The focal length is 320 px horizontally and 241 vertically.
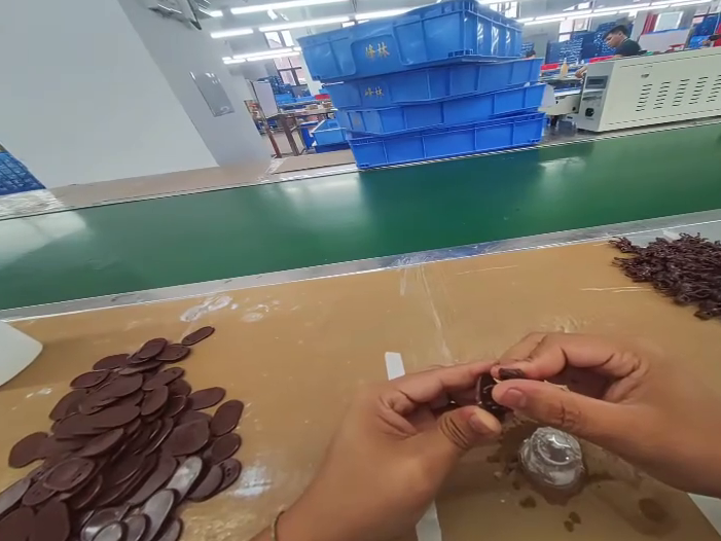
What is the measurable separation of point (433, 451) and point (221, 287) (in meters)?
0.429

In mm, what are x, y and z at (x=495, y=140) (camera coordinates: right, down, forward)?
(415, -532, 890)

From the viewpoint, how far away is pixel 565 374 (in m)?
0.197

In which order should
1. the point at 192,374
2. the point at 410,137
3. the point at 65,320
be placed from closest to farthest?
the point at 192,374, the point at 65,320, the point at 410,137

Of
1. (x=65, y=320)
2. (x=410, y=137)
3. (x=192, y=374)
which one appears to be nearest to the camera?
(x=192, y=374)

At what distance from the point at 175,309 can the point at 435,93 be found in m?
0.791

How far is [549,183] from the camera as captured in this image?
3.645ft

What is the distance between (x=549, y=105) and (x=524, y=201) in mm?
452

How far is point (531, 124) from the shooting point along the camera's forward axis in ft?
2.823

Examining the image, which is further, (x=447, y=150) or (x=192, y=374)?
(x=447, y=150)

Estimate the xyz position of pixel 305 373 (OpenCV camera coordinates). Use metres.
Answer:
(-0.050, 0.129, 0.340)

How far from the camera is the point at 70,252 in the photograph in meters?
1.771

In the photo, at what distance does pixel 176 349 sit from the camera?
0.406 m

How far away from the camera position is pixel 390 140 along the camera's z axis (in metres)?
0.876

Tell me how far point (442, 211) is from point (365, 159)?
0.434 m

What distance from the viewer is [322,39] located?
66.6cm

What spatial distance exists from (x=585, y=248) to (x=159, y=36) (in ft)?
5.427

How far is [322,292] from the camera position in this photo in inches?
17.48

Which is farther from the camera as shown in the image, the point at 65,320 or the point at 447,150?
the point at 447,150

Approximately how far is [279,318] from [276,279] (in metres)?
0.101

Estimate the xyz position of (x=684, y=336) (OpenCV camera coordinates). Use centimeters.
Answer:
(29.9, 8.1, 27.2)

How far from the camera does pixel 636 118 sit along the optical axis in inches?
33.27
